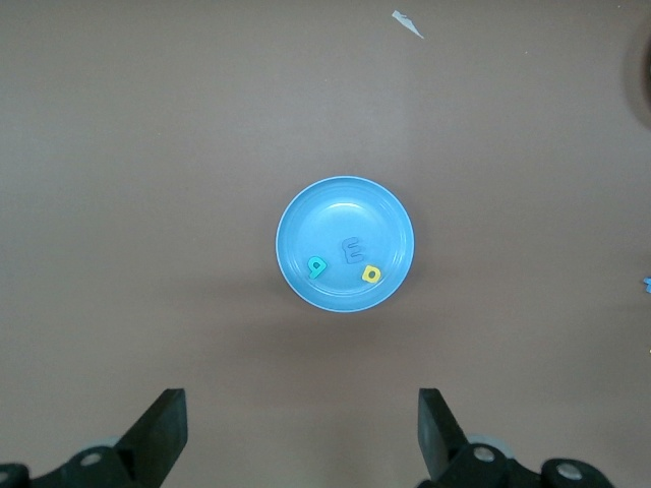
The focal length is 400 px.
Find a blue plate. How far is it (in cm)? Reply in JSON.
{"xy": [344, 238], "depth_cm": 58.0}
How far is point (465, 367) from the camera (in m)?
0.616
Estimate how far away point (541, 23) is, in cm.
54.6
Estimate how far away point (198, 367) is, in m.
0.609
